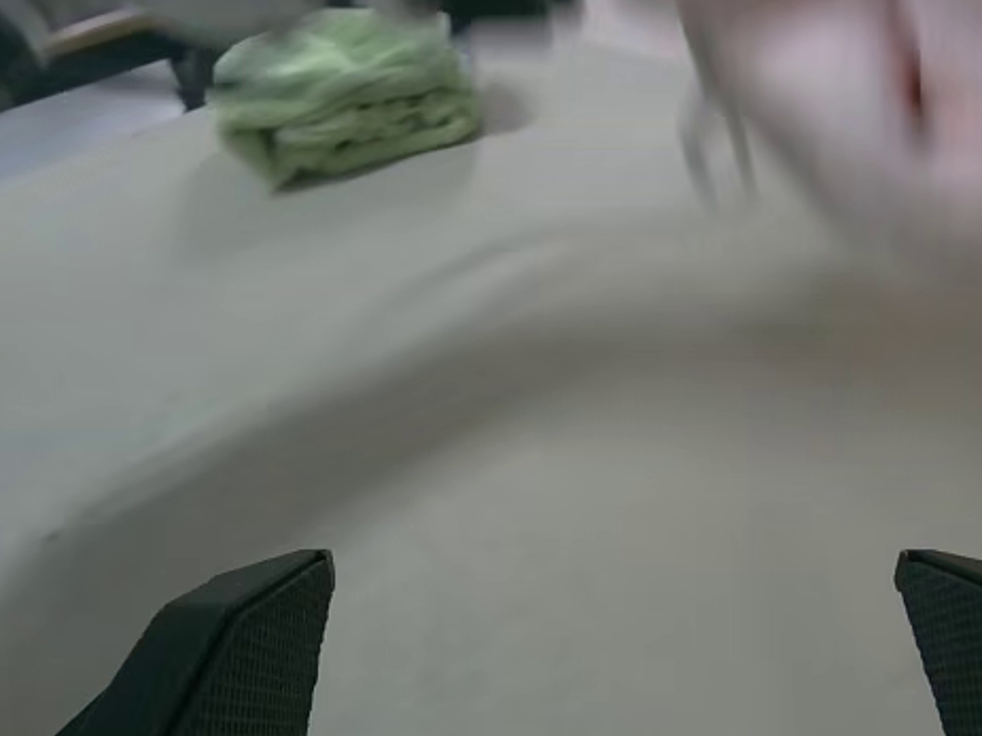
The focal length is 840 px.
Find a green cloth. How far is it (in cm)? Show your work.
Location: (357, 88)
Edge pixels: (219, 124), (458, 58)
Size in the image = √((458 − 219)² + (124 − 58)²) = 248 px
Real size ≈ 14.5 cm
Depth = focal length × real size / size in the image = 840 × 14.5 / 248 = 49.1 cm
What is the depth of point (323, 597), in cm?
9.9
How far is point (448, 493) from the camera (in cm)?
25.2
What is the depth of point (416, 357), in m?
0.302
